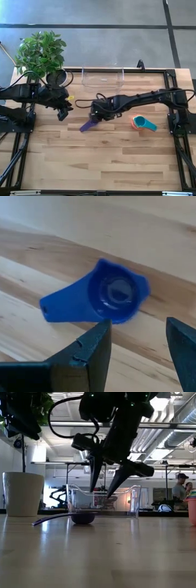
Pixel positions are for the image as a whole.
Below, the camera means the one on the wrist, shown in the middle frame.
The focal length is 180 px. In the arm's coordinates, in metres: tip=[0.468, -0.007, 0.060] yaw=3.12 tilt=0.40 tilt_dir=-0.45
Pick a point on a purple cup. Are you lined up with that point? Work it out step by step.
Purple cup: at (104, 297)
Going straight down, the gripper lands at: (158, 302)
Offset right in the image ≈ -0.051 m
Offset up in the image ≈ 0.003 m
Image right, in the arm's axes = (cos(yaw), sin(yaw)) = (cos(3.12), sin(3.12)) = (-1.000, 0.022)
Image up, in the arm's axes = (-sin(yaw), cos(yaw)) = (-0.022, -1.000)
Move = offset right × image right + offset up × image up = -0.051 × (-1.000, 0.022) + 0.003 × (-0.022, -1.000) = (0.051, -0.004) m
Target = tip + move = (0.468, -0.007) + (0.051, -0.004) = (0.519, -0.011) m
Distance to move = √(0.051² + (-0.004)²) = 0.051 m
Lined up (within 0.02 m)? 0.051 ≥ 0.02, so no
